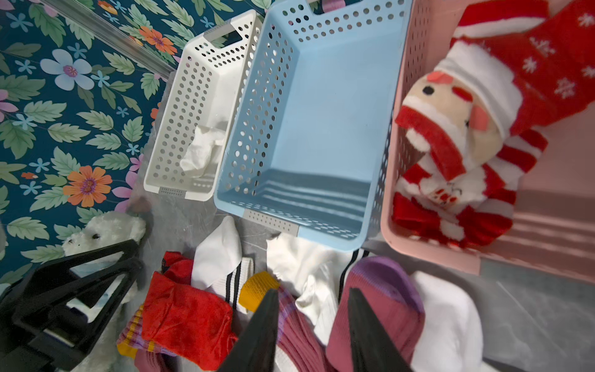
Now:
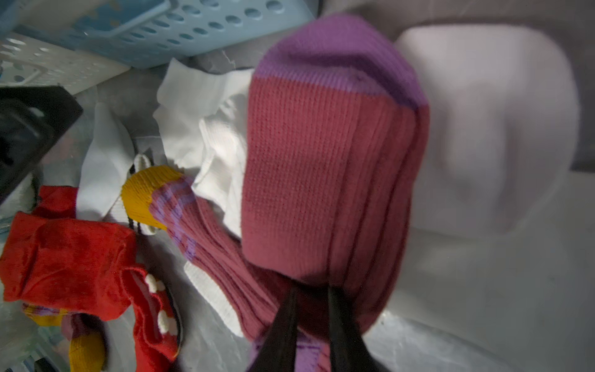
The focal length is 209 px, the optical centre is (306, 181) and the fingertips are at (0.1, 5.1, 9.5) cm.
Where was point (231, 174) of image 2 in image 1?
[322, 307]
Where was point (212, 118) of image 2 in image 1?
[318, 277]
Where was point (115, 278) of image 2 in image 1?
[221, 341]
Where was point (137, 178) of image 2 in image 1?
[253, 281]
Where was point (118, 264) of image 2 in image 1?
[224, 331]
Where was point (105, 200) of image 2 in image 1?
[212, 276]
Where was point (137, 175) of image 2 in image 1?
[253, 279]
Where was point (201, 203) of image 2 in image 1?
[299, 314]
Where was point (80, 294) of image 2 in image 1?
[187, 344]
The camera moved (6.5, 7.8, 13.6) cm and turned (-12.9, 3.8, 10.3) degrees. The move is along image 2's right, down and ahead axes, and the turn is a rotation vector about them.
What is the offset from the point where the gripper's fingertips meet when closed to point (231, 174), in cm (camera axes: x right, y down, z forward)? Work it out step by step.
Match in image 1: (322, 307)
Lens distortion: small
Without the rotation = (322, 307) rotated by (12.9, -3.8, -10.3) degrees = (323, 246)
Disparity in x = 323 - 231 = 92 px
Pixels from centre = 323 - 306 = 17 px
Depth = (focal length * move right - pixels from centre * move ahead) / disparity = (209 * 6.5 - 17 * 13.6) / 92 = (1358.5 - 231.2) / 92 = 1127.3 / 92 = 12.3 cm
Right of the camera = (x - centre x) * depth / focal length = (231 - 306) * 12.3 / 209 = -4.4 cm
Down from the camera = (y - centre y) * depth / focal length = (174 - 181) * 12.3 / 209 = -0.4 cm
From the fingertips = (right, down, depth) - fingertips = (-4.4, -0.4, 12.3) - (0.1, 5.1, 9.5) = (-4.5, -5.5, 2.8) cm
Would closing now pinch that exact spot? no
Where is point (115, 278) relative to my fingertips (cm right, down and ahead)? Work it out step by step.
Match in image 1: (221, 341)
Lens distortion: small
Without the rotation = (221, 341) rotated by (12.9, -3.8, -10.3) degrees = (240, 291)
Disparity in x = 240 - 115 = 125 px
Pixels from centre = 240 - 306 = -66 px
Depth = (focal length * move right - pixels from centre * move ahead) / disparity = (209 * 6.5 - (-66) * 13.6) / 125 = (1358.5 - (-897.6)) / 125 = 2256.1 / 125 = 18.0 cm
Right of the camera: about -16.6 cm
Down from the camera: about 7.9 cm
From the fingertips = (right, down, depth) - fingertips = (-16.6, 7.9, 18.0) - (0.1, 5.1, 9.5) = (-16.7, 2.8, 8.5) cm
Would closing now pinch that exact spot? no
